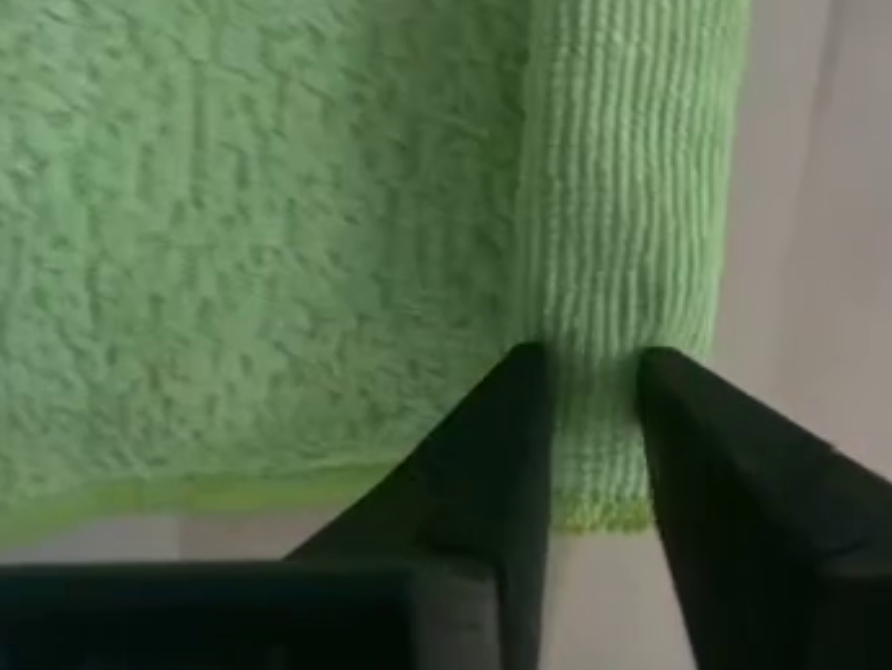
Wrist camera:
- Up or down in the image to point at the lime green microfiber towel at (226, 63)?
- Up.
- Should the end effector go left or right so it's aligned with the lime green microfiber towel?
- Left.
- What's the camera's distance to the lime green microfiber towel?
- About 4.3 in.
